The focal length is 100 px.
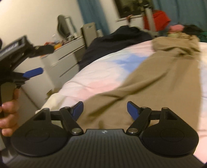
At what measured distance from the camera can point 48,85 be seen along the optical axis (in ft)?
4.01

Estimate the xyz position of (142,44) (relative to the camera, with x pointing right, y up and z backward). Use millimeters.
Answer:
(238, 229, -556)

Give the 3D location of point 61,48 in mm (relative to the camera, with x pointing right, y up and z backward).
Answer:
(-526, 388, -1034)

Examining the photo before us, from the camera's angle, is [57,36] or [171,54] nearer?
[171,54]

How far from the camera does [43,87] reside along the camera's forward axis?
3.830 feet

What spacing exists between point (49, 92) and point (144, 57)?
4.323 ft

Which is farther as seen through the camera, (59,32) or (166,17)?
(59,32)

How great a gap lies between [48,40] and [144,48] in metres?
1.32

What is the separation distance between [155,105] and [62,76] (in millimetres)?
1104

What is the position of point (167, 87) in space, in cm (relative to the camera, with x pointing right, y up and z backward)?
(18.6, -2.2, -24.4)

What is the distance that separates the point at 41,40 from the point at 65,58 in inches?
21.00

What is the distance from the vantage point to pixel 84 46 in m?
1.33

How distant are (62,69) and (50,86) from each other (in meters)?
0.40

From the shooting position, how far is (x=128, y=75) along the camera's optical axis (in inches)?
14.00

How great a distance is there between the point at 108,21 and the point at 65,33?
0.83 metres

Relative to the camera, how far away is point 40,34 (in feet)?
3.41

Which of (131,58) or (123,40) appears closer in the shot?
(131,58)

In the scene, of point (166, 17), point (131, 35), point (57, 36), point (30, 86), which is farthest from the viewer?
point (57, 36)

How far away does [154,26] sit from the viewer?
98.8 cm

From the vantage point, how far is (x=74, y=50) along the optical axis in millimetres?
1196

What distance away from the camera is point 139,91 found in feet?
0.90

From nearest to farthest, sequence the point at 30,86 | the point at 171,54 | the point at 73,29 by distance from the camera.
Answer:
the point at 171,54, the point at 30,86, the point at 73,29

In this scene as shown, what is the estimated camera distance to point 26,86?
0.95 meters
